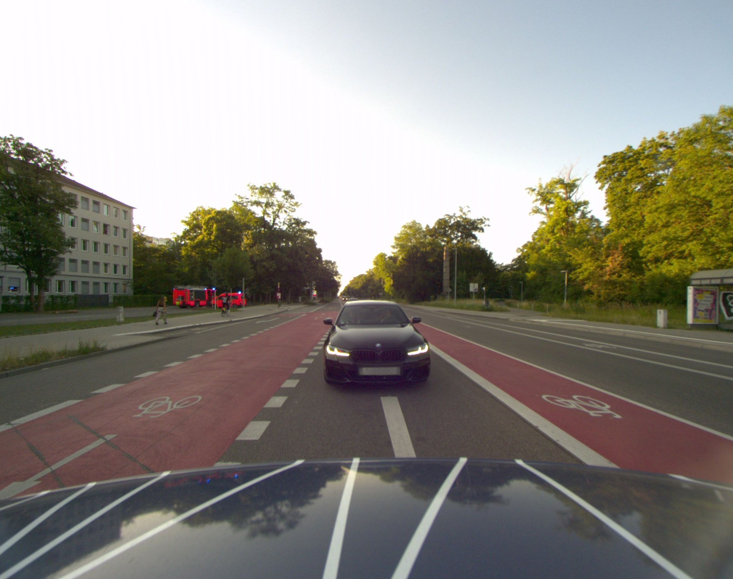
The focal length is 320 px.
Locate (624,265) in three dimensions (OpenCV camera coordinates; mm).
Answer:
(24773, -2232, 31451)

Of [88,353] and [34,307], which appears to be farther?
[34,307]

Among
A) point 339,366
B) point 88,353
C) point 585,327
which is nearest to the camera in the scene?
point 339,366

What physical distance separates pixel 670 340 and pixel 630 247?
76.0 feet

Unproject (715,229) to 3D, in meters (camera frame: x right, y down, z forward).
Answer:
(25.41, -4.36, 24.15)

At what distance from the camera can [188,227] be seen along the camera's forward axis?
217ft

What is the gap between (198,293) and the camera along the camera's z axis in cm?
4487

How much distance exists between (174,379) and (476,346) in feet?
28.9

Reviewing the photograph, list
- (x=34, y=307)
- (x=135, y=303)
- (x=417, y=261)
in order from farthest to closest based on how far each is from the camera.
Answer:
(x=417, y=261)
(x=135, y=303)
(x=34, y=307)

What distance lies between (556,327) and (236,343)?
686 inches

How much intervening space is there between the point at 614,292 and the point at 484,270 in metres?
33.4

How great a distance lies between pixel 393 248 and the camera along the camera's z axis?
259 feet

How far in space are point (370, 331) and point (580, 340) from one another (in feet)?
35.7

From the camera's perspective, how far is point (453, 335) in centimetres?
1367

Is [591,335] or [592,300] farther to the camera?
[592,300]

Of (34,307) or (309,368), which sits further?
(34,307)

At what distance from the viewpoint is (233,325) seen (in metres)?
19.0

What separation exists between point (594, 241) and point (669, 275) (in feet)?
33.7

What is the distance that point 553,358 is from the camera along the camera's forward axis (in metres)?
8.92

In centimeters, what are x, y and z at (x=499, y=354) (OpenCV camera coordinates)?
(384, 190, 931)

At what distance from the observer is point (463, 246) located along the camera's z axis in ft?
211

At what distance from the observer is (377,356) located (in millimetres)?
4978

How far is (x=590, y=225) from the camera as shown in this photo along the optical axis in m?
53.9
